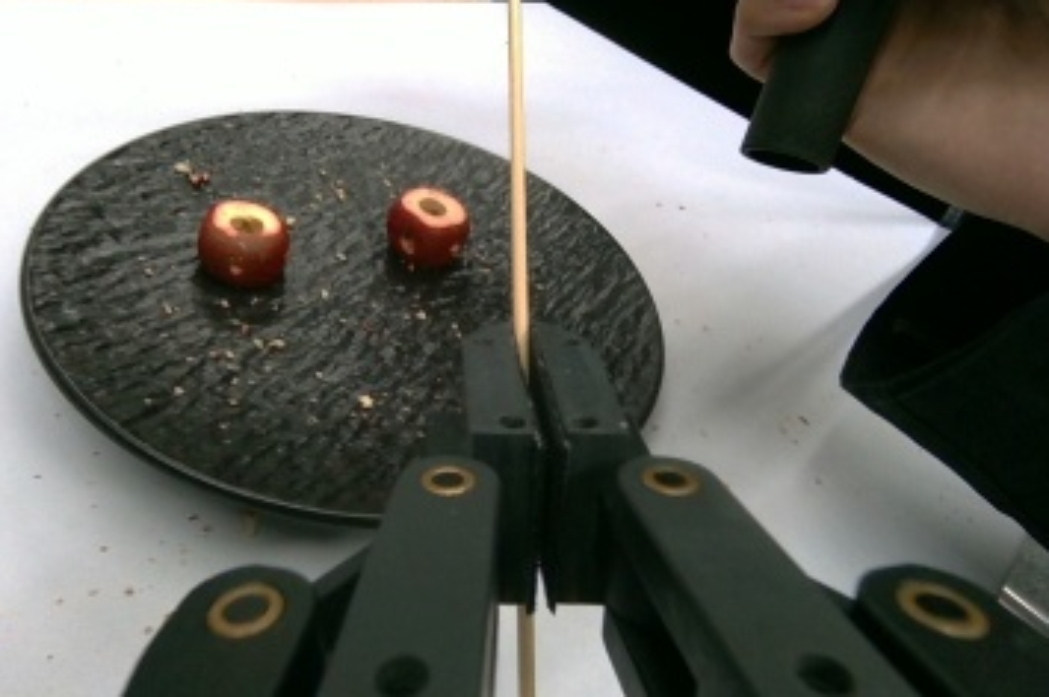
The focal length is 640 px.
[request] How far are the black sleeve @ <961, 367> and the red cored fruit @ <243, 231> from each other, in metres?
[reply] I'd say 0.212 metres.
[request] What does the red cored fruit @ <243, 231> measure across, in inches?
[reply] Somewhere near 1.1 inches.
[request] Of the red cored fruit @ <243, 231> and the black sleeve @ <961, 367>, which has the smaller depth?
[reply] The black sleeve is in front.
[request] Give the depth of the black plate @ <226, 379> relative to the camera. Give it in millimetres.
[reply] Close to 180 millimetres.
